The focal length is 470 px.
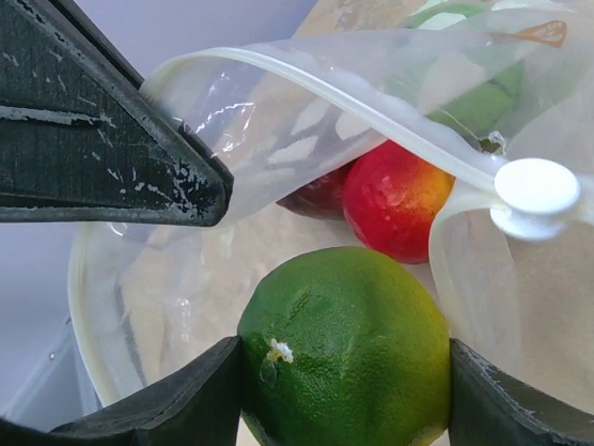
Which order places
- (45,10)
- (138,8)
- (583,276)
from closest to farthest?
(45,10), (583,276), (138,8)

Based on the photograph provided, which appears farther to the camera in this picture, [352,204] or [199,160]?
[352,204]

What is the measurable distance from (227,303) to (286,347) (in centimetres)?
31.0

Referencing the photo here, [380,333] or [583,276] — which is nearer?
[380,333]

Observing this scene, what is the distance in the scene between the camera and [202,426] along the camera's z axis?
0.099 metres

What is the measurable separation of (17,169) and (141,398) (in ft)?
0.197

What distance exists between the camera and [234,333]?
40.0 cm

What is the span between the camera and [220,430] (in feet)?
0.366

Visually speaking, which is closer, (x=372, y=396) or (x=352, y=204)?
(x=372, y=396)

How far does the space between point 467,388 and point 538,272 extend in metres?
0.158

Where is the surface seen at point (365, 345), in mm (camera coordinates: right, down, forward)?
(17, 30, 113)

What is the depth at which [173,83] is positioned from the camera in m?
0.118

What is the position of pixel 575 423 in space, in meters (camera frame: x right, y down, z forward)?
(0.045, 0.033, 0.069)

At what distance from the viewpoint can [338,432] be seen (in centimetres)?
11.0

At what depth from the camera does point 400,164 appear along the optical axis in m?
0.238

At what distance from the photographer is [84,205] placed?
4.60 inches

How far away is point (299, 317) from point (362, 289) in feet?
0.060

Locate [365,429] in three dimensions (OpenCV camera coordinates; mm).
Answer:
(17, 50, 109)

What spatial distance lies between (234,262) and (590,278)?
0.964 feet

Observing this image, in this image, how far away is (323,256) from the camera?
0.138m

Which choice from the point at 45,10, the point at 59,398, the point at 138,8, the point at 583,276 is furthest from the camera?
the point at 59,398

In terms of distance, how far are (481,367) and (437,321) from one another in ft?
0.077

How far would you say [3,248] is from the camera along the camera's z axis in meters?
0.531
